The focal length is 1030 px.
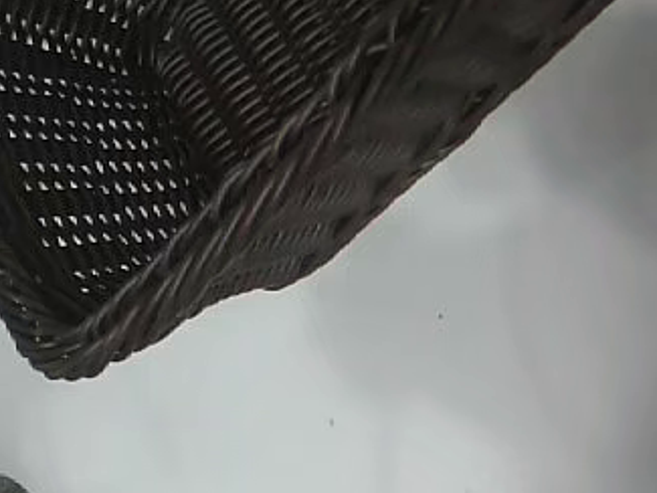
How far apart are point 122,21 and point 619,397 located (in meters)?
0.23

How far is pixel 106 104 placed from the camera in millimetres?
385

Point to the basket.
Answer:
(421,73)

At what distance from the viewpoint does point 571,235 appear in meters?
0.32

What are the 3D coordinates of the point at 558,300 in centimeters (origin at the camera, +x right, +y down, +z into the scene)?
(7.1, 1.6, 31.4)

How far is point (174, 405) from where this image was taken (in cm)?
38.6

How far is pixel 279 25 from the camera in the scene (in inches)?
15.18

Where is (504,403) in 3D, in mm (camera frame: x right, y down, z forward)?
(54, 49, 316)

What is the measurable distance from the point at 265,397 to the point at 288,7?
14.1cm

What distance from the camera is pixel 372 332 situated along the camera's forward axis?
347 mm

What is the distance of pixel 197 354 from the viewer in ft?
1.26

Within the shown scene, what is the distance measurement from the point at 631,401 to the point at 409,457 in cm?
7.5

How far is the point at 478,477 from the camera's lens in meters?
0.32

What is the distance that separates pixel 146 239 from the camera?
359 millimetres

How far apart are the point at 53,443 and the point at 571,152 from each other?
0.23 metres
